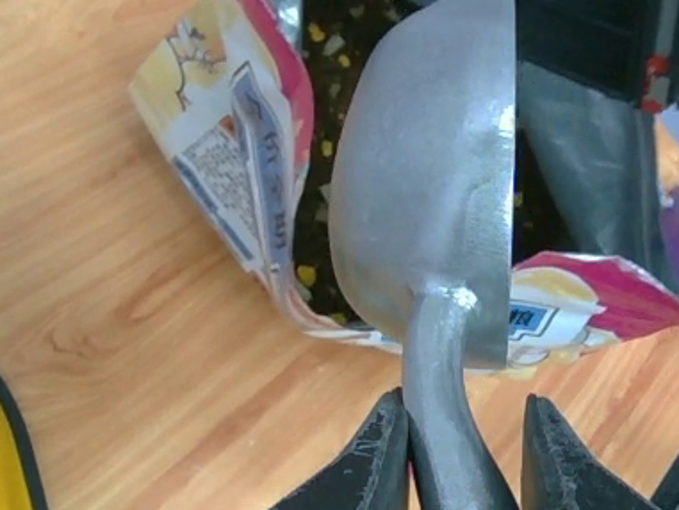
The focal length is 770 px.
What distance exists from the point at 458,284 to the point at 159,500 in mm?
363

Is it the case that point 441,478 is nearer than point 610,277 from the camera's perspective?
Yes

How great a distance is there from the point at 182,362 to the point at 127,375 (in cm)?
3.3

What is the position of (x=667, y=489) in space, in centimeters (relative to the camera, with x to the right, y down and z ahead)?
(27.5, 19.8, 60.2)

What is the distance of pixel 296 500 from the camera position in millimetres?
93

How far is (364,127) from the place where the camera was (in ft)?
0.56

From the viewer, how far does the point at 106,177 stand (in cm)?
53.3

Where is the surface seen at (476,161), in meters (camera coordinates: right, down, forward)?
(0.027, -0.019, 0.153)

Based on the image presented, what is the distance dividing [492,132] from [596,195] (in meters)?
0.19

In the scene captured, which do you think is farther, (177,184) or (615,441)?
(615,441)

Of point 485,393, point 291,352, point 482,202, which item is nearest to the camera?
point 482,202

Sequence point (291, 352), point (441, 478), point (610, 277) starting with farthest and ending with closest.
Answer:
point (291, 352) > point (610, 277) > point (441, 478)

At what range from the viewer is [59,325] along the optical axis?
48.5 centimetres

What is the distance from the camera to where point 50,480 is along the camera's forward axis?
44.9 cm

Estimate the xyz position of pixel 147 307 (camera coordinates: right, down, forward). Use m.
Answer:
(-0.117, 0.034, 0.507)

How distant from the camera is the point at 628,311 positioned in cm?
30.7

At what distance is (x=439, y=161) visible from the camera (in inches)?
6.15

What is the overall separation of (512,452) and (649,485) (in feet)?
0.45

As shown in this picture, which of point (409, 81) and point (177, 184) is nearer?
point (409, 81)

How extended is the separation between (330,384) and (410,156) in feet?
1.26

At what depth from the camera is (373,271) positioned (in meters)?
0.16

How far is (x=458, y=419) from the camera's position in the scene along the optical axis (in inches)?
4.87

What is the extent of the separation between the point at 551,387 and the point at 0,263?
0.39 m
